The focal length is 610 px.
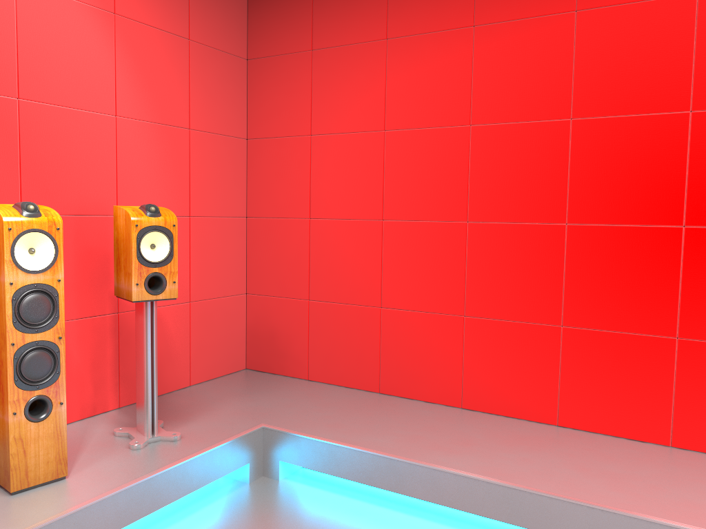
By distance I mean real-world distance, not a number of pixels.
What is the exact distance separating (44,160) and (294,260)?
152 centimetres

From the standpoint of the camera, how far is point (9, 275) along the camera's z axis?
6.99 ft

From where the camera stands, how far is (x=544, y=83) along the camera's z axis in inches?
117

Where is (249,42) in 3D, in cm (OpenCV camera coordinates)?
(-65, -141, 387)

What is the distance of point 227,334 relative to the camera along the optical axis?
3.87 meters

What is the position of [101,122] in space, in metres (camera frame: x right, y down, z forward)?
(-1.23, -0.69, 3.00)

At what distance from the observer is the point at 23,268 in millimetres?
2162

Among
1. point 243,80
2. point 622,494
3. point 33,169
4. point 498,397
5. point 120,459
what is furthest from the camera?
point 243,80

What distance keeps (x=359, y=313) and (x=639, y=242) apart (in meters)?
1.54

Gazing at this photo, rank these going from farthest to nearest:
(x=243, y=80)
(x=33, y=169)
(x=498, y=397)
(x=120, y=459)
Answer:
1. (x=243, y=80)
2. (x=498, y=397)
3. (x=33, y=169)
4. (x=120, y=459)

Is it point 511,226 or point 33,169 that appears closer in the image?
point 33,169

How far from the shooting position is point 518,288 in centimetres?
309

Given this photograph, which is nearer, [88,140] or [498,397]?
[88,140]

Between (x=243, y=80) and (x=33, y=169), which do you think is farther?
(x=243, y=80)

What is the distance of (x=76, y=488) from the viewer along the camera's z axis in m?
2.26

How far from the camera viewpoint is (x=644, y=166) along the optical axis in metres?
2.76

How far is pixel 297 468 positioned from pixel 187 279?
4.13 feet

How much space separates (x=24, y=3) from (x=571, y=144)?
2536mm

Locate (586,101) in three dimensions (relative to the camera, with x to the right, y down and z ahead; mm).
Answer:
(1096, -765, 2870)

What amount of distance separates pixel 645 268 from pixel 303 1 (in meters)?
2.43

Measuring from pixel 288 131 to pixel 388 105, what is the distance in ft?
2.28

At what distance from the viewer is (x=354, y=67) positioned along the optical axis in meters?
3.49

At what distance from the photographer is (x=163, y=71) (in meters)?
3.31
